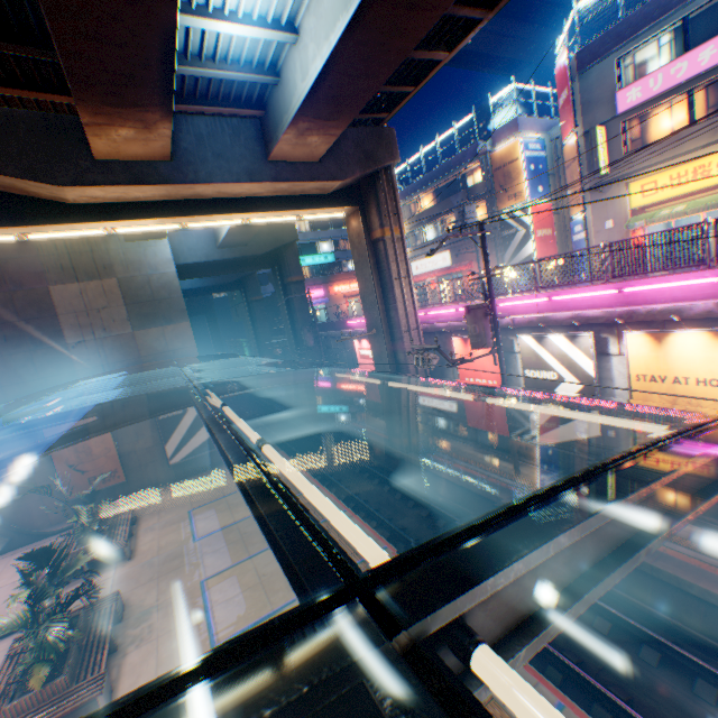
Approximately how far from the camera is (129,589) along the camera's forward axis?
40.7 feet

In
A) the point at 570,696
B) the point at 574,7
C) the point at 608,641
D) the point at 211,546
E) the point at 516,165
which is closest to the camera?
the point at 570,696

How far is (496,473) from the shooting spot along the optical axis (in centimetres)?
1499

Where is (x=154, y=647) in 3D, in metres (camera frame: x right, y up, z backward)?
(-5.59, -7.88, -9.80)

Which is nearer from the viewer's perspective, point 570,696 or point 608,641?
point 570,696

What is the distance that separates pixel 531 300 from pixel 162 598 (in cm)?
1656

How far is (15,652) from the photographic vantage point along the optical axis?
9.83 m

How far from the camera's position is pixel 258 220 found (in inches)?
607

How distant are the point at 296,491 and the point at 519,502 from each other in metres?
16.7

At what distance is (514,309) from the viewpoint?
571 inches

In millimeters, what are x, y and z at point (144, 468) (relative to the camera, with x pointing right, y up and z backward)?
(-12361, -6294, -20656)

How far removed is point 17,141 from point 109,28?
5.94m

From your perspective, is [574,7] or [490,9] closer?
[490,9]

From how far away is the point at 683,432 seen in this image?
7.68ft

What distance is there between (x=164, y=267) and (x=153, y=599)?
54.6 feet

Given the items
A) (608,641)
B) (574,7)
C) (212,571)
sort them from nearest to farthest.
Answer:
(608,641)
(212,571)
(574,7)

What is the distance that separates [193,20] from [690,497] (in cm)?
1209

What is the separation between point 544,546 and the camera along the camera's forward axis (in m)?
1.30

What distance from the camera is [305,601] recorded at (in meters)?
1.16

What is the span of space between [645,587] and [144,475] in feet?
75.0

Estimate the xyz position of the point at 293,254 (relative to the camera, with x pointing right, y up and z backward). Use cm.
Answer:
(-526, 840, -2877)

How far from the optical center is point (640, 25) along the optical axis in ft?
55.8

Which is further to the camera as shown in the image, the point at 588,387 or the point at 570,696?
the point at 588,387
